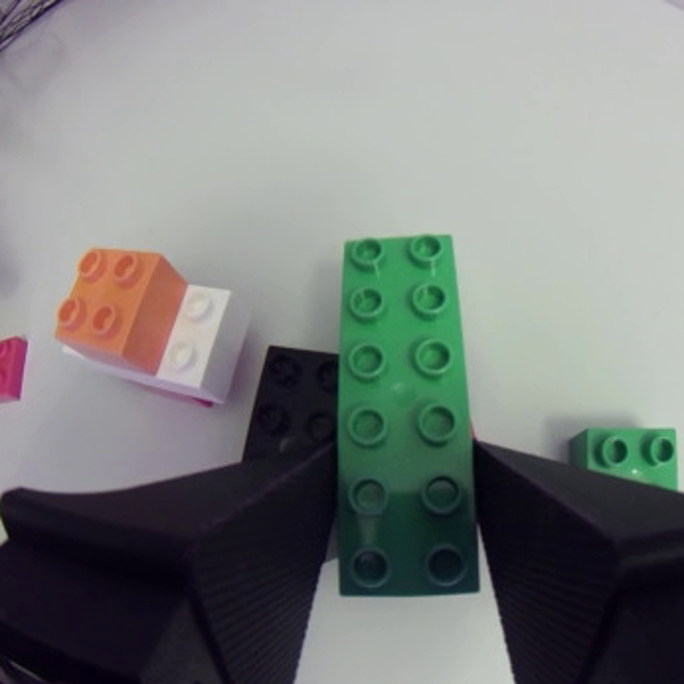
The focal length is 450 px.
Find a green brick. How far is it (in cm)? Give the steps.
Pixel: (404, 441)
Endpoints: (339, 415), (467, 415)
Apparent size = 467 - 339 = 128 px
True size: about 3.0 cm
Distance from the camera = focal length * true size / apparent size = 450 * 3.0 / 128 = 10.5 cm
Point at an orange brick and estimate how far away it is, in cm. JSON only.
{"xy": [115, 315], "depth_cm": 10.0}
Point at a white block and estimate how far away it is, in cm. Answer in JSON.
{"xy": [194, 374], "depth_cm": 11.8}
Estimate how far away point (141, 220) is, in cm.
19.2
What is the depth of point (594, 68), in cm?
21.8
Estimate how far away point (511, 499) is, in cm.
7.4
